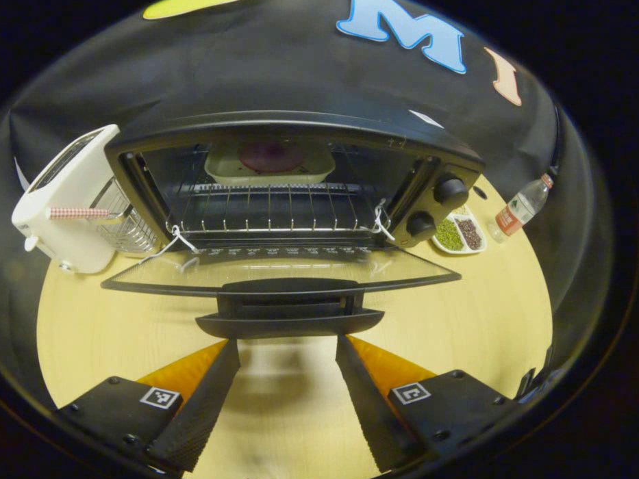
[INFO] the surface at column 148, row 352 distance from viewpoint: 16 cm.
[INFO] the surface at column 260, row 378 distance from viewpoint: 18 cm.
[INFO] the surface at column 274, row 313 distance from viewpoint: 12 cm.
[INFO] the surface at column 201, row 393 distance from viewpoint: 6 cm.
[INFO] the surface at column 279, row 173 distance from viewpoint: 28 cm.
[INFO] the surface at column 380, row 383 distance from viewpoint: 8 cm.
